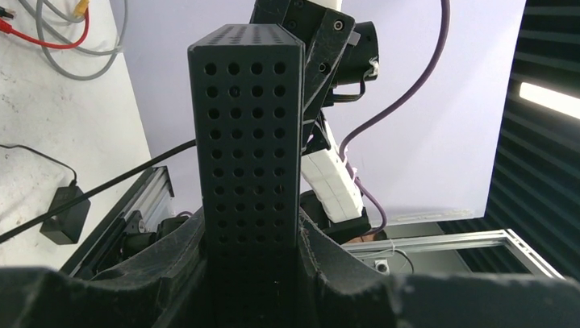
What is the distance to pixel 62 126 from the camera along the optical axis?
51.0cm

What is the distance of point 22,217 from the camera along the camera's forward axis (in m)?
0.41

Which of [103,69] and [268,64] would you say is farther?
[103,69]

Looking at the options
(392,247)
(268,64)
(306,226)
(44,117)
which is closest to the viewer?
(268,64)

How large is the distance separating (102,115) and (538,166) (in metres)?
2.92

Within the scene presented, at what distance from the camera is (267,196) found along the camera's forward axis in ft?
0.29

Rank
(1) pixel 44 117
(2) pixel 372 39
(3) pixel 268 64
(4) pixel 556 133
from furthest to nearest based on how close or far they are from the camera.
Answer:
1. (4) pixel 556 133
2. (1) pixel 44 117
3. (2) pixel 372 39
4. (3) pixel 268 64

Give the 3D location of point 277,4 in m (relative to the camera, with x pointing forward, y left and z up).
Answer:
(0.235, 0.009, 0.107)

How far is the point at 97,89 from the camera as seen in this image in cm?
62.2

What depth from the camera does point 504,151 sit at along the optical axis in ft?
9.66

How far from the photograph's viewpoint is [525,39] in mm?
2683

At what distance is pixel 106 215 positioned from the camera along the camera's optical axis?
61.8 cm

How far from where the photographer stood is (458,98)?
0.93 metres

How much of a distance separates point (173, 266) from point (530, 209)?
3227mm

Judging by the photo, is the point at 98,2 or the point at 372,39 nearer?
the point at 372,39

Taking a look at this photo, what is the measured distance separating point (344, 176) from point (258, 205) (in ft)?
1.32

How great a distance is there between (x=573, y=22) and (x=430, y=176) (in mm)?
2068

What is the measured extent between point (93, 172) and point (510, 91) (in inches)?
117.65

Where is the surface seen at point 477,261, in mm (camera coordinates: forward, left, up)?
(3581, -1877, -979)

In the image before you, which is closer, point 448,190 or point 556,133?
point 448,190

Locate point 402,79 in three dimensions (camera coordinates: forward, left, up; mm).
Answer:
(889, -279, 210)

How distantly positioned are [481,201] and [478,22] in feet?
1.70

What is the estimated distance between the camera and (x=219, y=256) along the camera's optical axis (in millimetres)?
85
